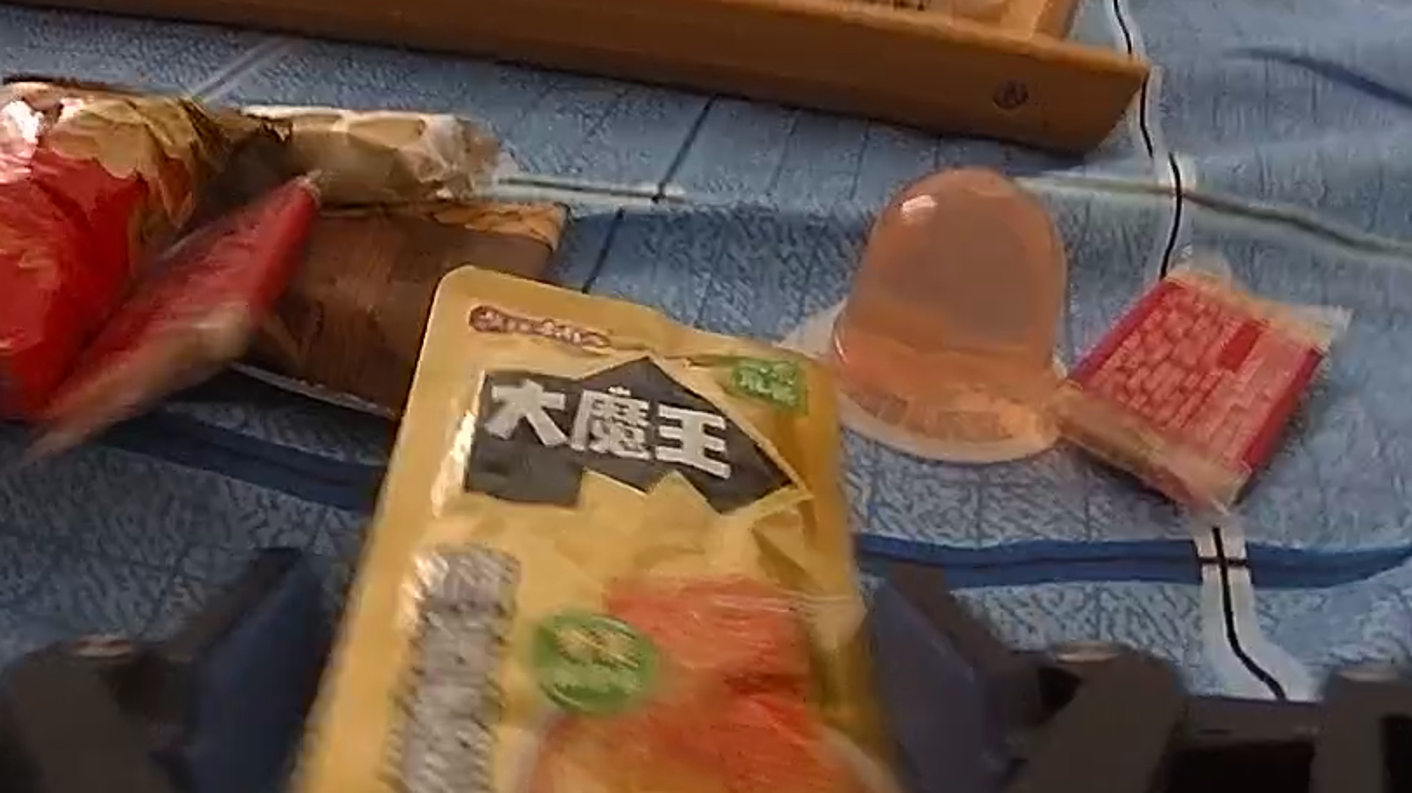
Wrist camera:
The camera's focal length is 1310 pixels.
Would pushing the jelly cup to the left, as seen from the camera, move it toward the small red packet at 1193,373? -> no
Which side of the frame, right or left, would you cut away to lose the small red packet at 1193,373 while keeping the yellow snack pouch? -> right
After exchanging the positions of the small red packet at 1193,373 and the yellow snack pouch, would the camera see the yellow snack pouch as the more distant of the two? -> yes
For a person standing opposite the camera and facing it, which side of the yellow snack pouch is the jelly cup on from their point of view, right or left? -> left
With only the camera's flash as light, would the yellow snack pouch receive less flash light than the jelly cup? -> no
